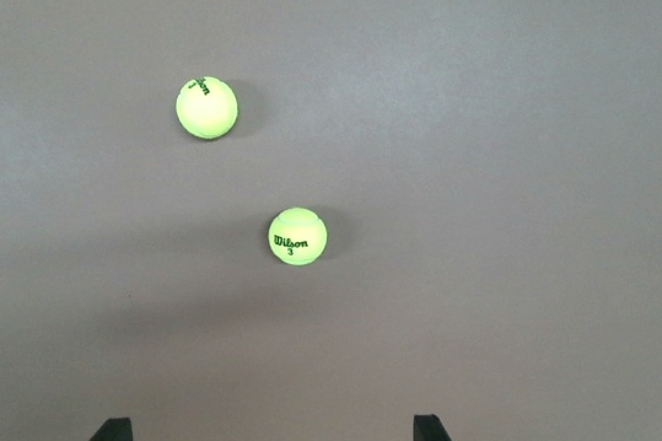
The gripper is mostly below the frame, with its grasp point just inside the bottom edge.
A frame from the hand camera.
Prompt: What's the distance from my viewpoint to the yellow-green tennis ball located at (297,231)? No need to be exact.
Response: Looks like 54 centimetres.

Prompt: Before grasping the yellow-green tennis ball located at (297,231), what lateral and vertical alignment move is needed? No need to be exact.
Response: Correction is 1 centimetre right and 4 centimetres up.

